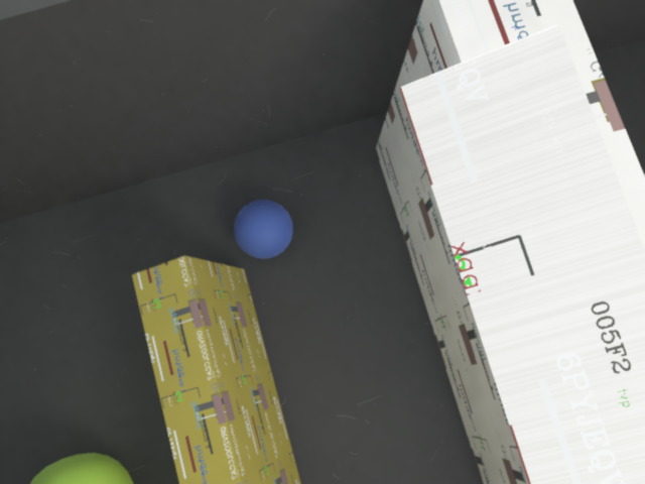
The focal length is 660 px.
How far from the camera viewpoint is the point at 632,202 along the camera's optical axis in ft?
0.840

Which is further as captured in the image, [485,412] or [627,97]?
[627,97]

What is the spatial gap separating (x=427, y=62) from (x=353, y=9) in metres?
0.053

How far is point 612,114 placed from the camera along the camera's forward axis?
264 mm

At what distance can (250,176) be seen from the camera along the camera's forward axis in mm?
474

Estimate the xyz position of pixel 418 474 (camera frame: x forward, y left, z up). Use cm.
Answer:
(42.9, -6.3, -15.1)

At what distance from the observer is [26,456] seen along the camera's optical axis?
1.447ft

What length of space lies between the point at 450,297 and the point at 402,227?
8.7 centimetres

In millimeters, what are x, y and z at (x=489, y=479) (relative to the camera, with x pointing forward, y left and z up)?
(403, -102, -145)

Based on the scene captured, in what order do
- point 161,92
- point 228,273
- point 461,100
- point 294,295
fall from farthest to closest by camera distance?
point 294,295 → point 228,273 → point 161,92 → point 461,100

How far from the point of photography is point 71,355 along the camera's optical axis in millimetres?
453

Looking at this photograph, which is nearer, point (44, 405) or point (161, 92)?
point (161, 92)

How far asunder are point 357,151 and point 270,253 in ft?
0.334

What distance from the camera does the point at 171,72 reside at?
0.340 metres

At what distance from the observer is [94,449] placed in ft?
1.444

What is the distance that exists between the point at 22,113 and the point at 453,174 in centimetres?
22.3

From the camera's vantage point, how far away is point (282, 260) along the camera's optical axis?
461mm
